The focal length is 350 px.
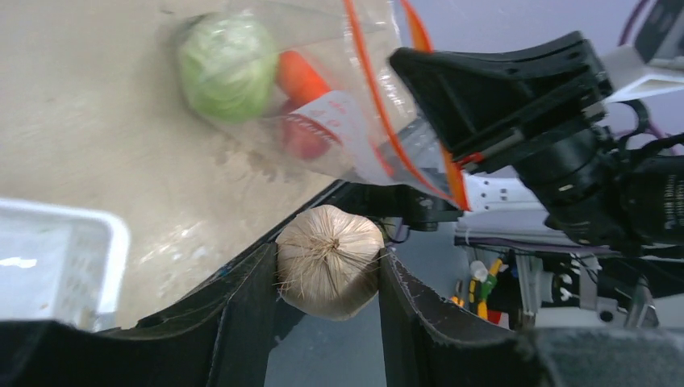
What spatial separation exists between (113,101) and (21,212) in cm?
14.1

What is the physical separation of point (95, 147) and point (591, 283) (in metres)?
0.921

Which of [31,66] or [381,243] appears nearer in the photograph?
[381,243]

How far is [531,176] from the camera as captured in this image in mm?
245

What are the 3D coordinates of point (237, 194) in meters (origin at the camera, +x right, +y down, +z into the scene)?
(-0.124, 0.000, 0.396)

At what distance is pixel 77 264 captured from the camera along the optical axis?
0.918 feet

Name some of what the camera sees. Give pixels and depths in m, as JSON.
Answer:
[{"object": "pale bulb", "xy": [331, 262], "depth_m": 0.134}]

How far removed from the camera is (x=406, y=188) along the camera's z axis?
0.485m

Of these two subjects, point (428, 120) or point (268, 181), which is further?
point (268, 181)

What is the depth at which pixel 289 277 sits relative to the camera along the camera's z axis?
137 millimetres

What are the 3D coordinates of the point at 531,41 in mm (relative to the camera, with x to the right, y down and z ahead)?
(319, -265, 596)

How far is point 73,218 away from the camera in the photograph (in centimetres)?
21.1

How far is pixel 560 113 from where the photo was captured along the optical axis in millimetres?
209

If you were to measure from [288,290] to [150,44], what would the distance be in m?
0.305

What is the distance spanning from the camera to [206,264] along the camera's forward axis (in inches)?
14.41

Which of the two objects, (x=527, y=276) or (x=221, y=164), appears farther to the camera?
(x=527, y=276)

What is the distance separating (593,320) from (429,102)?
77.9cm

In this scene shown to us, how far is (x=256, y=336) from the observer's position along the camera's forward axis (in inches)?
4.10
